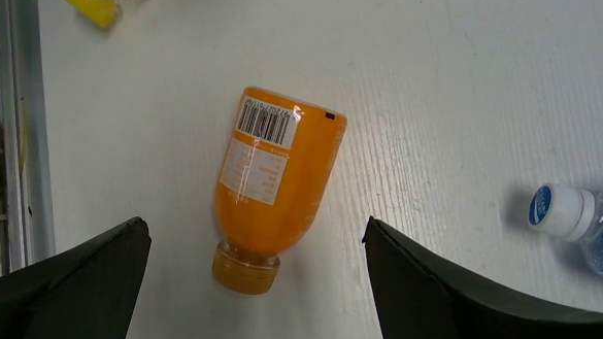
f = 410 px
How far forward along the approach axis does the small plastic bottle located at (567,212) sit relative to the gripper's fingertips in millimeters? A rough figure will do. Don't use digits. forty-seven millimetres
right shift needed to reach the blue label? Yes or no? yes
how much to nudge the hand left or right for the small plastic bottle located at (567,212)
Report lengths in millimeters. A rough figure will do. Don't use digits. right one hundred seventy millimetres
What's the approach-axis offset to the orange-filled bottle located at (286,140) from the fingertips in millimeters? A rough figure will do. Don't use digits. sixty-six millimetres
Give me the side offset to the orange-filled bottle located at (286,140), measured from the fingertips. Report lengths in millimeters. A rough figure will do. Don't use digits. right twelve millimetres
How far should I advance the hand so its fingertips are level with the blue label in millimeters? A rough figure will do. Don't use digits. fifty-eight millimetres
